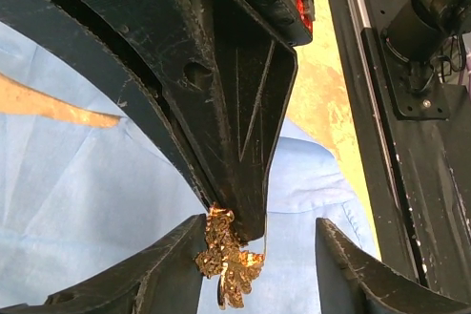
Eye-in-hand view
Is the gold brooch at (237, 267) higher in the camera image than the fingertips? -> no
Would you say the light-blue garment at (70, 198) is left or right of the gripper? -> left
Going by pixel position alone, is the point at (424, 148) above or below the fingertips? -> above
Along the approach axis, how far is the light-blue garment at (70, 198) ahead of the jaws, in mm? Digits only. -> 88
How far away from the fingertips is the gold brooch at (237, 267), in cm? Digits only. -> 1.9
